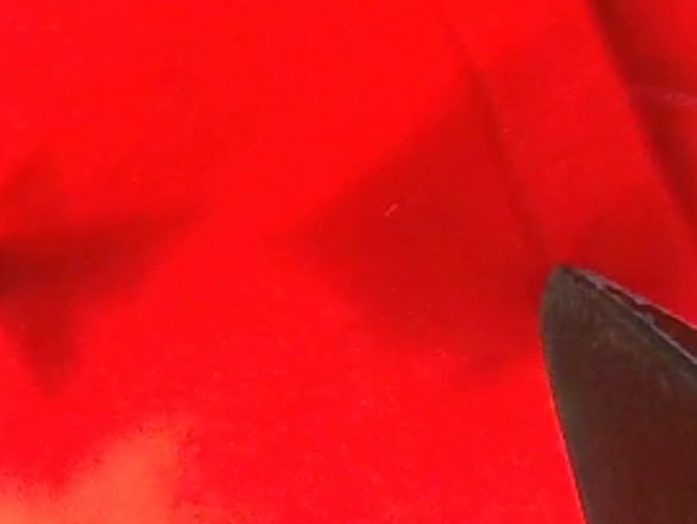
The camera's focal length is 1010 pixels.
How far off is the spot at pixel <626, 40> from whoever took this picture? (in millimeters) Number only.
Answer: 166
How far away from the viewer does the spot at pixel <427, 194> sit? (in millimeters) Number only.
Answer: 152
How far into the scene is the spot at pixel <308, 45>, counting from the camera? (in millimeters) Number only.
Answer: 144
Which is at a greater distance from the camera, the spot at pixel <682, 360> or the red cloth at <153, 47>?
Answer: red cloth at <153, 47>
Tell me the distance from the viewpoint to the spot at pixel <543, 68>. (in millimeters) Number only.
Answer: 145
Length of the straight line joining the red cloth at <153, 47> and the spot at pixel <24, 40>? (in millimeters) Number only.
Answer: 19
